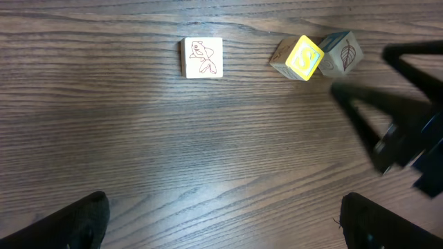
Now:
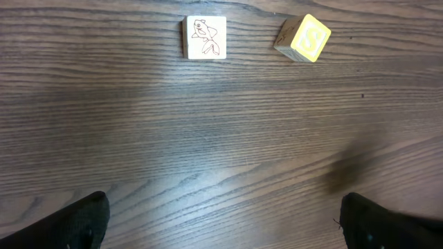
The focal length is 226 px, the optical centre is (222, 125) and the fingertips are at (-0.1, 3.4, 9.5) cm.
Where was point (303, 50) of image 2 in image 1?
[297, 69]
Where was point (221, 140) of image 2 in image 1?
[220, 154]
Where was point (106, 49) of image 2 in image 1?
[108, 69]
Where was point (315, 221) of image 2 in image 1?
[315, 233]
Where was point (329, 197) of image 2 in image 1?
[328, 208]
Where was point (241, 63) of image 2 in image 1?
[238, 79]
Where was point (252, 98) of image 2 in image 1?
[249, 113]
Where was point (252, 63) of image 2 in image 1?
[249, 80]
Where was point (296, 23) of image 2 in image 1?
[292, 43]
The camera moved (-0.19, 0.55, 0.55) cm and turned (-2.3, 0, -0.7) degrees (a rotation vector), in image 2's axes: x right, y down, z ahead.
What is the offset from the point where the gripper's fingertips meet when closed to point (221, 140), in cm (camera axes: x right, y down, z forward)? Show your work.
Match in image 1: (220, 154)
Lens distortion: small
With the camera's turn undone = (220, 154) rotated by (2.3, 0, 0.7) degrees = (220, 145)
Parallax in y = 145 - 140 = 5 px, too small to triangulate
Depth ≈ 22.7 cm
Right of the camera = (x - centre x) * depth / focal length = (221 - 222) * 22.7 / 226 = -0.1 cm
Down from the camera = (y - centre y) * depth / focal length = (140 - 125) * 22.7 / 226 = 1.5 cm
From the fingertips = (right, down, depth) - fingertips = (-0.1, 1.5, 22.7) - (-0.1, 3.4, 9.5) = (0.0, -1.9, 13.2) cm
Between the fingers? no
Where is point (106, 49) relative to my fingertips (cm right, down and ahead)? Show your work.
Match in image 1: (108, 69)
Lens distortion: small
With the camera's turn undone = (108, 69) rotated by (2.3, 0, 0.7) degrees = (108, 58)
Parallax in y = 58 - 49 = 9 px, too small to triangulate
Depth ≈ 17.6 cm
Right of the camera = (x - centre x) * depth / focal length = (106 - 222) * 17.6 / 226 = -9.0 cm
Down from the camera = (y - centre y) * depth / focal length = (49 - 125) * 17.6 / 226 = -5.9 cm
From the fingertips = (right, down, depth) - fingertips = (-9.0, -5.9, 17.6) - (-0.1, 3.4, 9.5) = (-8.9, -9.3, 8.1) cm
Between the fingers? no
